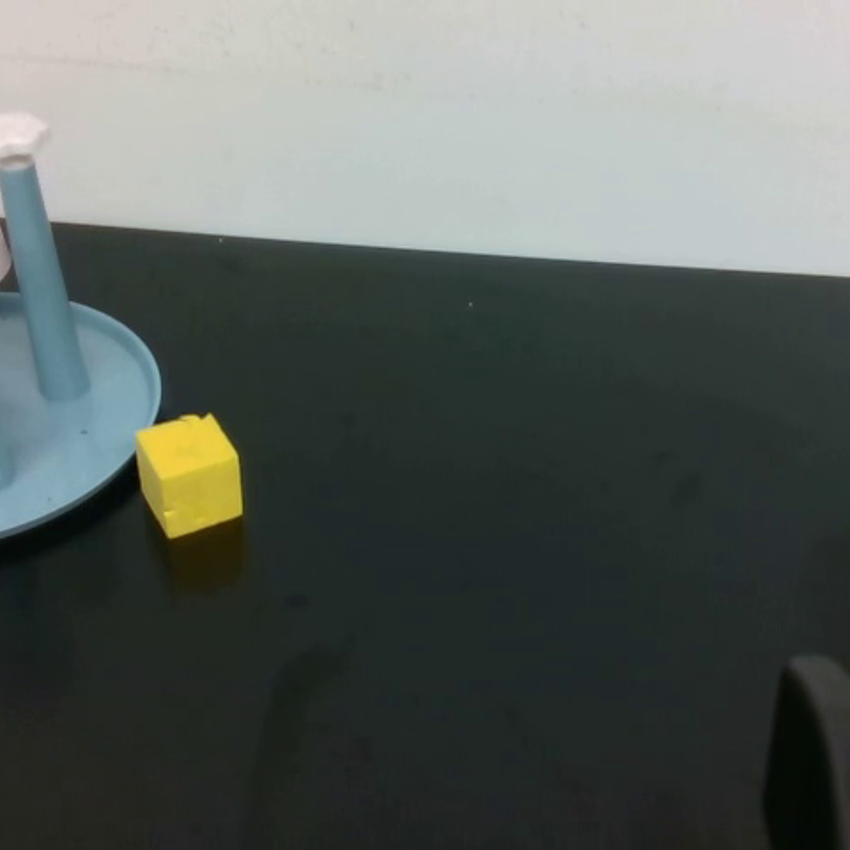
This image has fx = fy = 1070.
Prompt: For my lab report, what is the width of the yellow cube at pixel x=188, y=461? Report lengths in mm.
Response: 45 mm.

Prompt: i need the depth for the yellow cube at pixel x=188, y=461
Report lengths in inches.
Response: 17.3 in.

